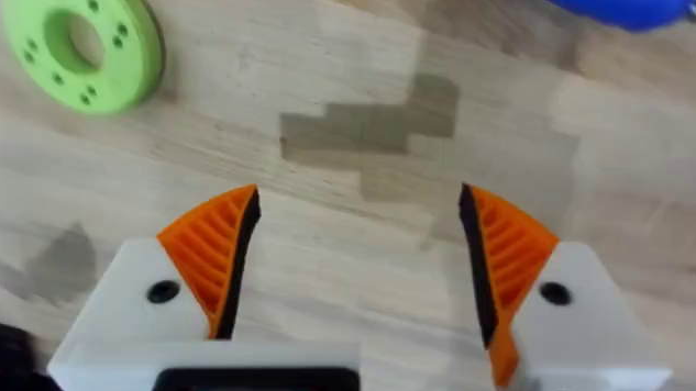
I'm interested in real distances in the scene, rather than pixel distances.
straight-line distance pixel x=243, y=100 to pixel x=653, y=203: 28.7 cm
straight-line distance pixel x=685, y=203 to pixel x=274, y=73: 28.9 cm
straight-line distance pixel x=459, y=277 to pixel x=195, y=180: 21.6 cm
lens-to-pixel x=459, y=277 distance: 31.7 cm
viewer distance to pixel x=685, y=203: 26.9 cm
